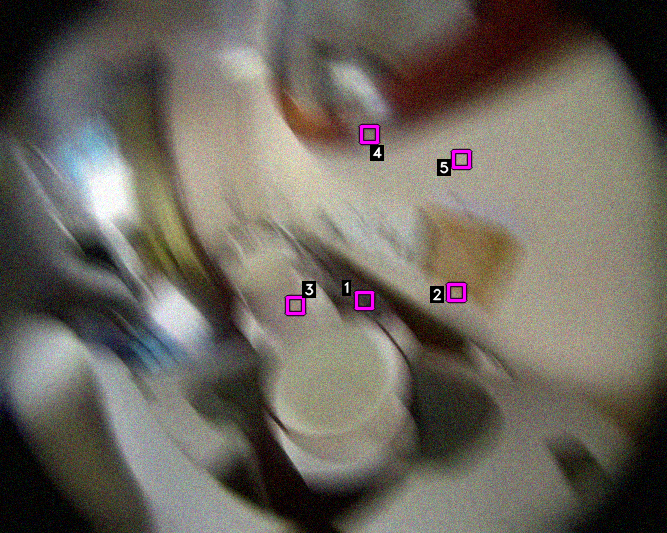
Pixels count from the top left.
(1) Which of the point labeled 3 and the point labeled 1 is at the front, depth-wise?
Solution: Closer: the point labeled 3
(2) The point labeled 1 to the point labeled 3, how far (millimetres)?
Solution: It comes to 122 millimeters.
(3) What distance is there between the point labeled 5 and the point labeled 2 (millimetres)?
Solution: It's about 161 millimeters.
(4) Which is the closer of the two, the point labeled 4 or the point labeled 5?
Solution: The point labeled 5 is closest.
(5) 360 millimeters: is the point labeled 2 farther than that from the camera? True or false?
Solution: False
